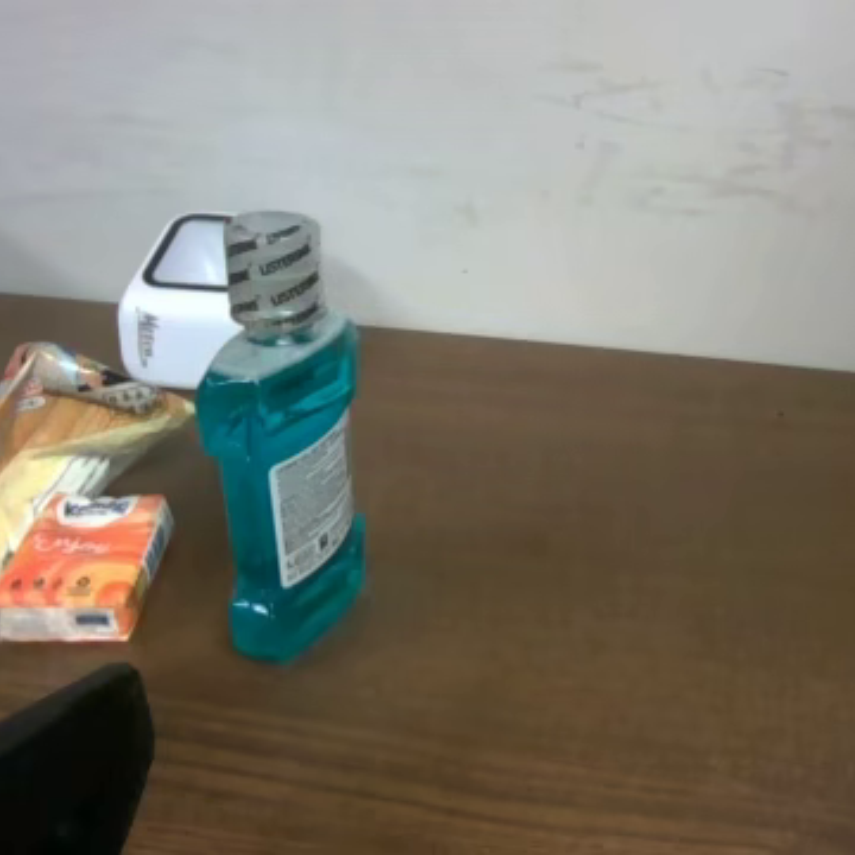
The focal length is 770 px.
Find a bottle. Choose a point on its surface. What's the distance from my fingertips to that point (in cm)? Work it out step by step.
Where the fingertips would meet: at (518, 707), depth ≈ 9.5 cm
Bottle: at (281, 378), depth ≈ 26.3 cm
Ahead = object depth − fingertip depth = 26.3 − 9.5 = 16.8 cm
Right of the fingertips ≈ -8.1 cm
Down from the fingertips ≈ -5.0 cm
Straight-line distance = √(ahead² + right² + down²) = √(16.8² + (-8.1)² + (-5.0)²) = 19.3 cm
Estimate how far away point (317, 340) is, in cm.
27.8
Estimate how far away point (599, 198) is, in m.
0.57
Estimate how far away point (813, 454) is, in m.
0.50
